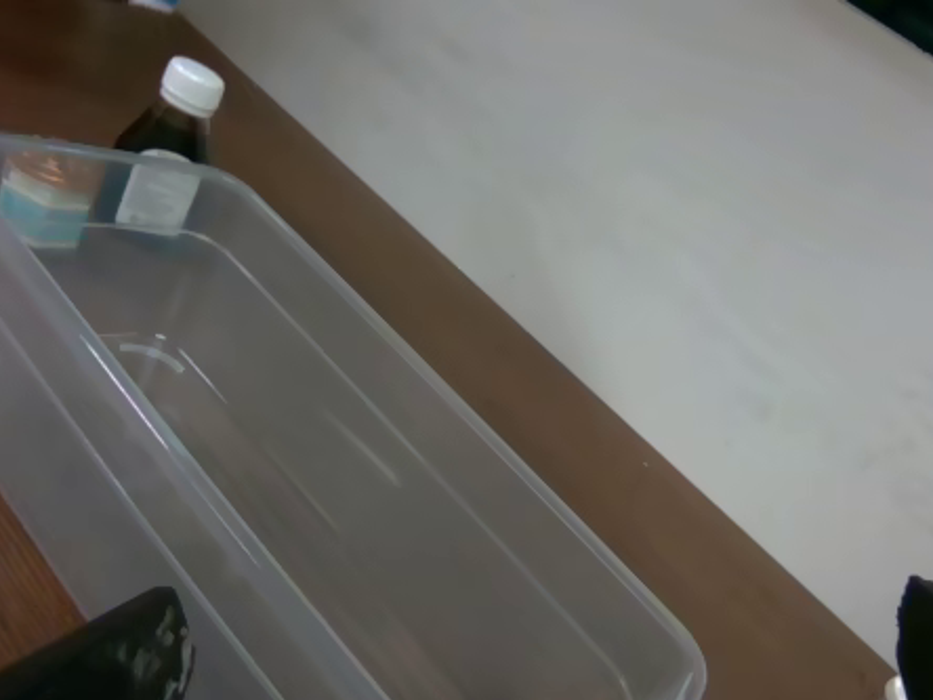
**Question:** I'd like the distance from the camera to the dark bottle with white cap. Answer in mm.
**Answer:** 398

